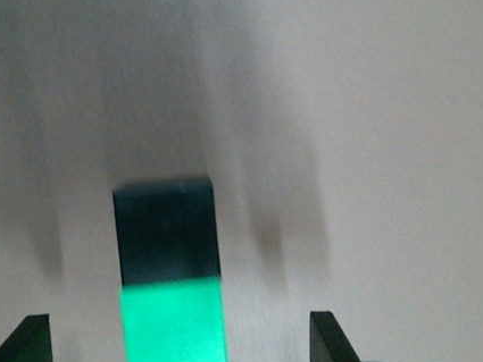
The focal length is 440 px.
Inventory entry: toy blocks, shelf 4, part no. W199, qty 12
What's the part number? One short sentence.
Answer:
The part number is W199.
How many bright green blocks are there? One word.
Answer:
One
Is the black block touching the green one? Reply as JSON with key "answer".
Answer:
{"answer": "yes"}
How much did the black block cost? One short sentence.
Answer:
I can't tell its price from the photo.
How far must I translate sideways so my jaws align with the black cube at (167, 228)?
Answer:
0.1 inches left
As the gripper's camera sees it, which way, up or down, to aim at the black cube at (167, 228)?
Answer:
up
